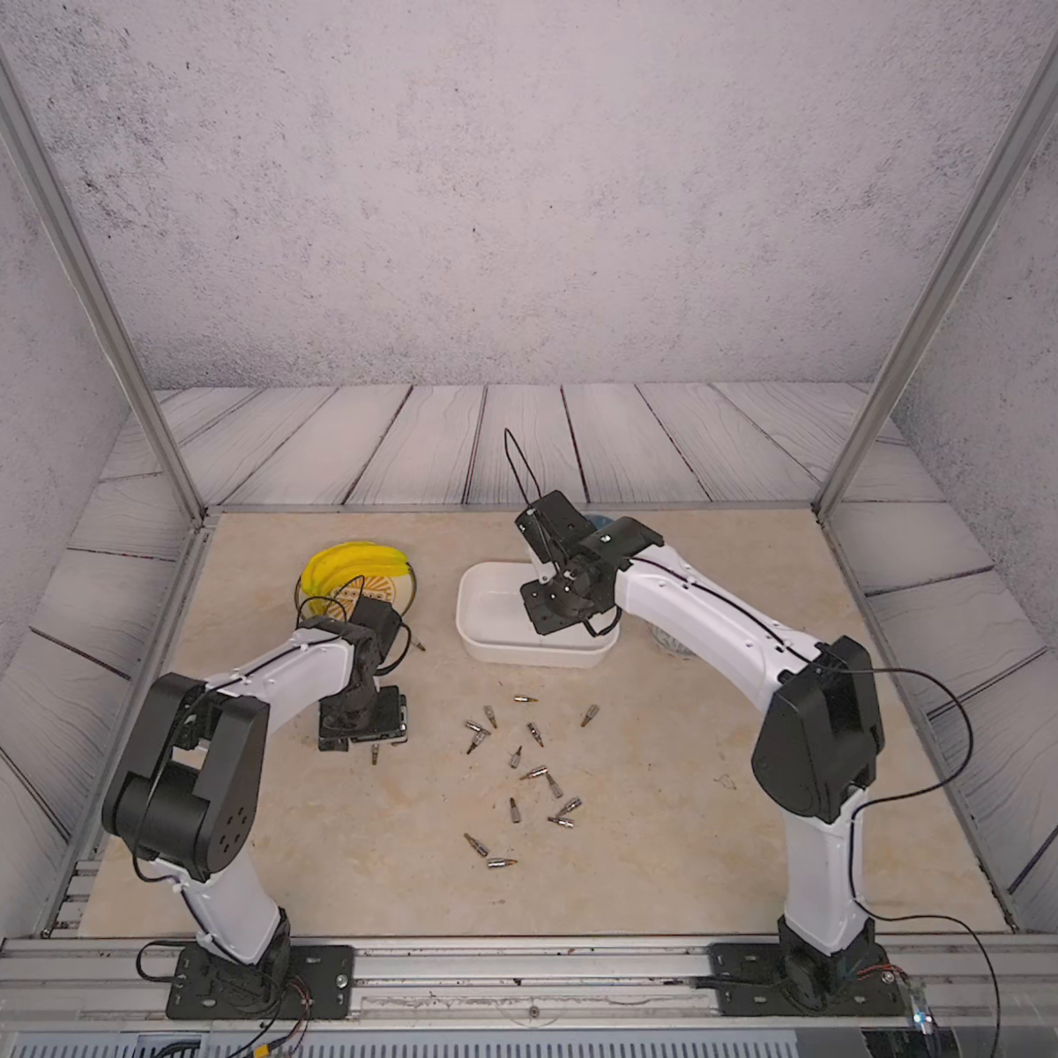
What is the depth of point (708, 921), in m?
0.79
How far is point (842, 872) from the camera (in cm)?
58.5
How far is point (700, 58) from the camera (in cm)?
75.5
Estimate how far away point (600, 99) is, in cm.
78.5
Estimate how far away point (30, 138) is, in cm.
79.0
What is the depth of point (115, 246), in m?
0.90
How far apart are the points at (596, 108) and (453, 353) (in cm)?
37.1
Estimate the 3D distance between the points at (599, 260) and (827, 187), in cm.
29.5
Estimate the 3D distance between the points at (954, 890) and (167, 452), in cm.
129.9
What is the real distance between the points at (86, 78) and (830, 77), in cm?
85.7
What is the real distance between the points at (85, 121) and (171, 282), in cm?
20.2
